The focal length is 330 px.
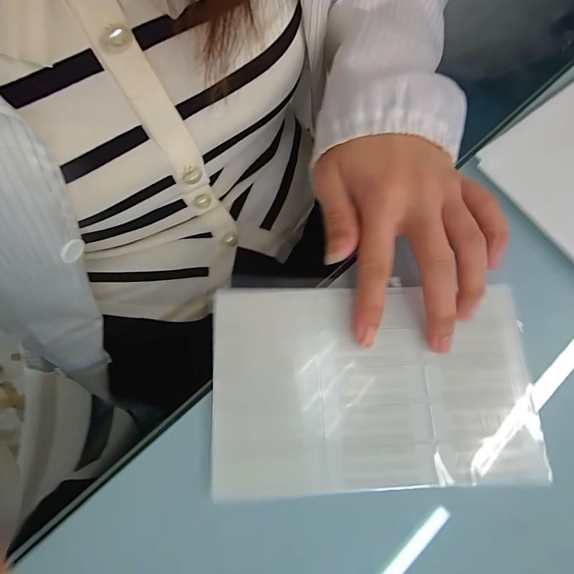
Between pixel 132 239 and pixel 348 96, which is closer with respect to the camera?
pixel 348 96

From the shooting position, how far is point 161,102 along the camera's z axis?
185 mm

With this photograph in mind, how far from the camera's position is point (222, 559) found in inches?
29.05

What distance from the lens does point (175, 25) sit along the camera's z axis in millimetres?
174

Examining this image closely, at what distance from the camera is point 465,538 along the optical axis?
2.046 ft

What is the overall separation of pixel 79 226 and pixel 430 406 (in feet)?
0.790

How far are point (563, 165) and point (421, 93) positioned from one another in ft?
1.050

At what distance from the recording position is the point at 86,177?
18.7 cm

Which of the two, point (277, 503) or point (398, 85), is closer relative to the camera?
point (398, 85)

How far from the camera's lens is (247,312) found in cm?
20.8

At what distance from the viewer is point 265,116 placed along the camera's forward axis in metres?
0.240

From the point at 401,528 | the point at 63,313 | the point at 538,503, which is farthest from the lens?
the point at 401,528

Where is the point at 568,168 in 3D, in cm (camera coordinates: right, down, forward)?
(32.7, -13.8, 38.2)

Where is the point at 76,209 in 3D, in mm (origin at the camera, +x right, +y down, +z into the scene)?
(-126, -46, 197)

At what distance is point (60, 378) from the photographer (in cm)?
42.5

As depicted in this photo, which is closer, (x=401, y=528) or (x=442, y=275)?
(x=442, y=275)

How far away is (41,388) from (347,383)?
38.9 centimetres

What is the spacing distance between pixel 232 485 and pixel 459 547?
0.691m

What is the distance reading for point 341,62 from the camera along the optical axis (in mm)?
194

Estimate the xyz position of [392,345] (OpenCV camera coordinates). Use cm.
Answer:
(6.4, 3.5, 20.0)

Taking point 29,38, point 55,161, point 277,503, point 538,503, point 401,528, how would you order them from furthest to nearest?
point 277,503, point 401,528, point 538,503, point 55,161, point 29,38

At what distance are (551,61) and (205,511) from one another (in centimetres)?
152.5

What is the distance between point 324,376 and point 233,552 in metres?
0.789
